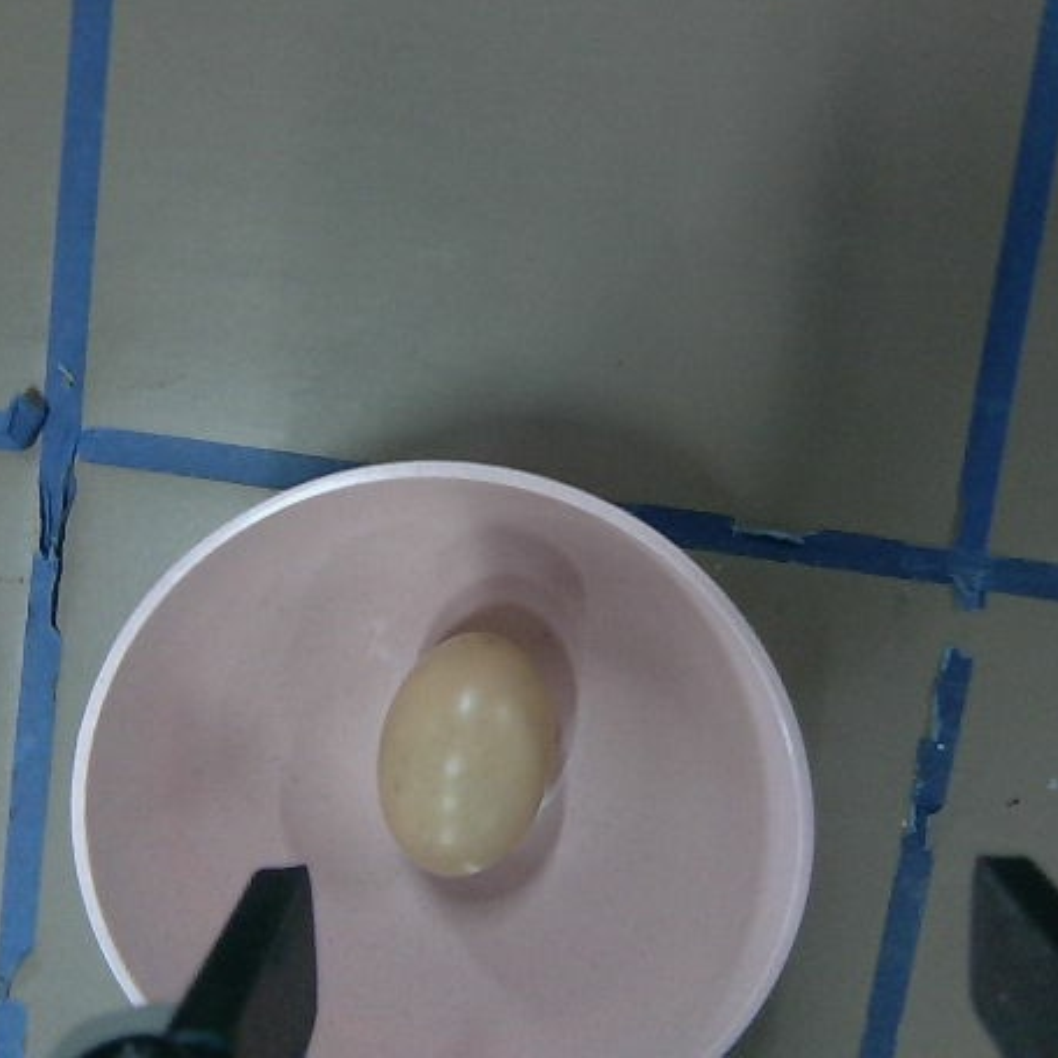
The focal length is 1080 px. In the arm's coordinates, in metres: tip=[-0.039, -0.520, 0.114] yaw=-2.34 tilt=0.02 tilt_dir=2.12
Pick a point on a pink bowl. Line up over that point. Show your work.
Pink bowl: pixel (633, 931)
Going straight down, the gripper lands at: (602, 672)
Gap right in the picture ≈ 0.006 m
Gap up in the picture ≈ -0.057 m
Picture right, in the arm's axes = (cos(yaw), sin(yaw)) = (cos(-2.34), sin(-2.34)) = (-0.696, -0.718)
Picture up, in the arm's axes = (-sin(yaw), cos(yaw)) = (0.718, -0.696)
Move = gap right * picture right + gap up * picture up = 0.006 * (-0.696, -0.718) + (-0.057) * (0.718, -0.696) = (-0.045, 0.035) m
Goal = tip + move = (-0.039, -0.520) + (-0.045, 0.035) = (-0.084, -0.485) m
Length of the move = sqrt((-0.045)^2 + 0.035^2) = 0.057 m
Already lined up (within 0.02 m)? 0.057 >= 0.02, so no
